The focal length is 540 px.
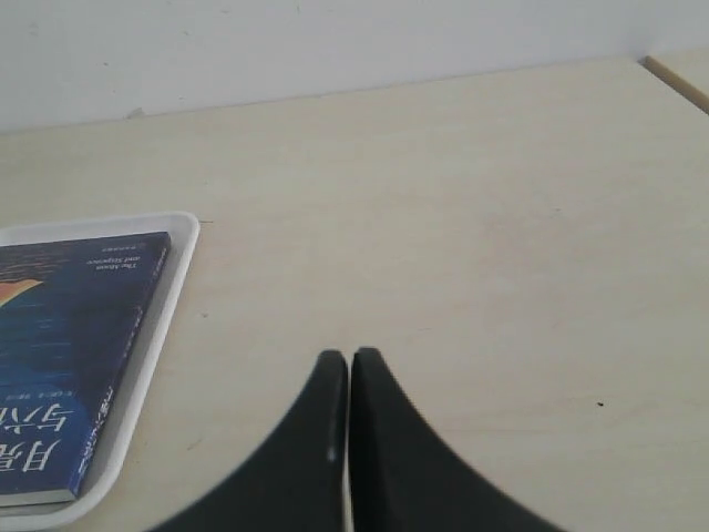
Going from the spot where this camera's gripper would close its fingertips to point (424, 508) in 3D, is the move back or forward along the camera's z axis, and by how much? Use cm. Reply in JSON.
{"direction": "back", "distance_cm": 5.7}

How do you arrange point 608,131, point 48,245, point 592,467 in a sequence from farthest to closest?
point 608,131 > point 48,245 > point 592,467

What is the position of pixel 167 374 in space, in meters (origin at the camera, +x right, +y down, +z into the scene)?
(-0.114, 0.081, 0.338)

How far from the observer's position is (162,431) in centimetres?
30.6

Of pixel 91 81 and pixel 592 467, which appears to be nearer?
pixel 592 467

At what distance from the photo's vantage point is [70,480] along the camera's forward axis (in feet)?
0.899

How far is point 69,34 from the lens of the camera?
0.594 meters

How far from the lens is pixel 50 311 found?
37.5cm

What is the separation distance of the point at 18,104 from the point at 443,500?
725 mm

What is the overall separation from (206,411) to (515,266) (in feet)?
0.739

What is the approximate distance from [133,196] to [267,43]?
0.235 meters

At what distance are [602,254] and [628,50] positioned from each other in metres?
0.391

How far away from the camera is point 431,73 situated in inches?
25.74

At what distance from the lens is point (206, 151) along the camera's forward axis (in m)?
0.572

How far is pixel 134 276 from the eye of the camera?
397 millimetres

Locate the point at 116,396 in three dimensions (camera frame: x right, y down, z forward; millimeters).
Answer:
(-140, 91, 327)

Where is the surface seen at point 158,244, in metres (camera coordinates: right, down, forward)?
(-0.150, 0.001, 0.426)

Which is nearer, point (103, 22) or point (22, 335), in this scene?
point (22, 335)

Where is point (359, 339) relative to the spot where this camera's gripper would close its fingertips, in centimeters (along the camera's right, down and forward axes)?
(0.5, 2.9, 22.4)

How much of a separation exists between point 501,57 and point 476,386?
1.528 feet

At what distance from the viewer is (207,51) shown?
615mm

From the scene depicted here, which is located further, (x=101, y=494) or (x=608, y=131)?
(x=608, y=131)

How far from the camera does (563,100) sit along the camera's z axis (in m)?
0.587

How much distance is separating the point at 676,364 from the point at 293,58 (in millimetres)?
492

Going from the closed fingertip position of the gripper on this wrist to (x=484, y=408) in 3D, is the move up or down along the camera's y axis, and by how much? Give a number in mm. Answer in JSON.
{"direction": "down", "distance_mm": 58}

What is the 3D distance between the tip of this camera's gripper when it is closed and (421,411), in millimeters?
193

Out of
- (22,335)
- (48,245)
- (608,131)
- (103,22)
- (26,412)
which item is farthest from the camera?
(103,22)
